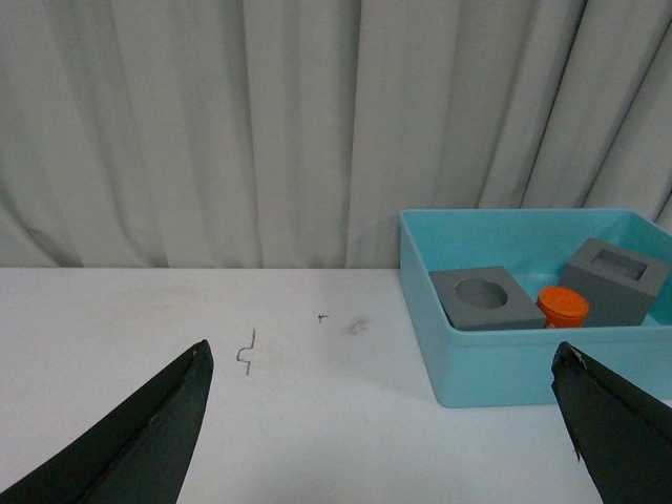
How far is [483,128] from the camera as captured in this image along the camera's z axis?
49.4 cm

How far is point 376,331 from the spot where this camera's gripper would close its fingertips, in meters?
0.395

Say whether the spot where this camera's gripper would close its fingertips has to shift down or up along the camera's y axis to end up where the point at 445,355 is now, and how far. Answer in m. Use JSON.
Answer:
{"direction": "down", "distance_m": 0.063}

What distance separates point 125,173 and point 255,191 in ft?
0.523

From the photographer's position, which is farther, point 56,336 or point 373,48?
point 56,336

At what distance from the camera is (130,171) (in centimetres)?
51.0

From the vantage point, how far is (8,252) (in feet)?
1.892

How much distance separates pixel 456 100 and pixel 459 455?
36.9cm

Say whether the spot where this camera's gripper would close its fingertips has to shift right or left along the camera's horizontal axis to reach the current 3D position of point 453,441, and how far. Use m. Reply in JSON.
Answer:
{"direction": "right", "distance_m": 0.094}

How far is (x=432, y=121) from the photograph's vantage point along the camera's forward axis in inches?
18.63

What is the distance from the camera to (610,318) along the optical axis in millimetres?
453

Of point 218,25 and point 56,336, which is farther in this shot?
point 56,336

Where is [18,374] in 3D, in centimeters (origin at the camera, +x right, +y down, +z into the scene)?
(-32.8, 12.0, 42.9)

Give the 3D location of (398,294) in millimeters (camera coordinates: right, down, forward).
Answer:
(82, 48, 550)

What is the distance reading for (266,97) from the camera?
44.8 centimetres

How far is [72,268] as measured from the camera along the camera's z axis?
595mm

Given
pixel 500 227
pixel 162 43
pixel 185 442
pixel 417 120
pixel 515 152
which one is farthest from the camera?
pixel 500 227

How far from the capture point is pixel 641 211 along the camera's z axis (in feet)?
1.859

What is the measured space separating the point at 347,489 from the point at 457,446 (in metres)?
0.104

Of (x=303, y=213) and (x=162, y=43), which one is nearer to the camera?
(x=162, y=43)

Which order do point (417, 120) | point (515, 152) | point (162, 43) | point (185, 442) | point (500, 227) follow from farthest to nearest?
1. point (500, 227)
2. point (515, 152)
3. point (417, 120)
4. point (162, 43)
5. point (185, 442)

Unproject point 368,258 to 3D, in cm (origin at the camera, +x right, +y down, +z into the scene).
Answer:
(4.5, 0.1, 59.1)

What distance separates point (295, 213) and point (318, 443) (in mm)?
285

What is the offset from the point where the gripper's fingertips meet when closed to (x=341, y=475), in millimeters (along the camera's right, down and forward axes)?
(-4, 156, 238)

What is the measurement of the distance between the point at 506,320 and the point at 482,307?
4.1cm

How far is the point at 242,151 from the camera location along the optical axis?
0.496m

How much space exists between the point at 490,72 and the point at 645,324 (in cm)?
34.8
